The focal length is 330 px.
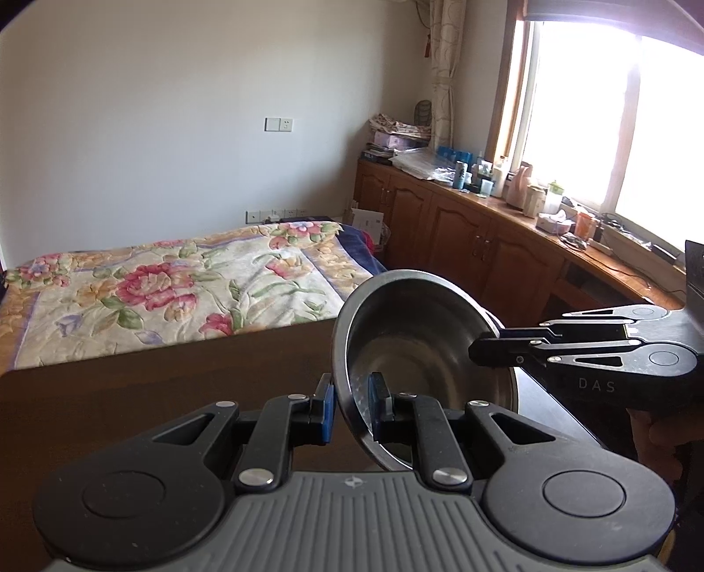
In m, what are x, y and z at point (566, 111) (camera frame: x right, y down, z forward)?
(1.159, -1.067, 1.287)

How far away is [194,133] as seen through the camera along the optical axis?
154.0 centimetres

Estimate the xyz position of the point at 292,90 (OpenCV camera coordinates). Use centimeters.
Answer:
(-38.9, -132.1, 167.4)

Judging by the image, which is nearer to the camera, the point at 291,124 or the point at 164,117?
the point at 164,117

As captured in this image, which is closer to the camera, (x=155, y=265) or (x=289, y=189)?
(x=155, y=265)

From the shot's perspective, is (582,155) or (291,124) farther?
(291,124)

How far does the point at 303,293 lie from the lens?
38.82 inches

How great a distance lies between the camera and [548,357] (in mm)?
164

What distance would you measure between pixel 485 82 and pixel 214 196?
181.0cm

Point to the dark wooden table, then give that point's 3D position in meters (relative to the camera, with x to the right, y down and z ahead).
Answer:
(175,377), at (-0.189, 0.076, 0.302)

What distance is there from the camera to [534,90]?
1.393 m

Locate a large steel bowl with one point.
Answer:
(417,351)

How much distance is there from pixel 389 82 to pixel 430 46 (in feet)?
1.364

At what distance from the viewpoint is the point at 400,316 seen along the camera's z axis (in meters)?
0.208

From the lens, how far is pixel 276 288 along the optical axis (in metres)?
0.988

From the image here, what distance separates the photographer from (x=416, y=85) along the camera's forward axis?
200.9cm

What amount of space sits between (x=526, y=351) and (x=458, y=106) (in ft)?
6.976

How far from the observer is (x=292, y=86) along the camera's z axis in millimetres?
1657

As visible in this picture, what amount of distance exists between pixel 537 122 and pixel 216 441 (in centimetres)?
208.4
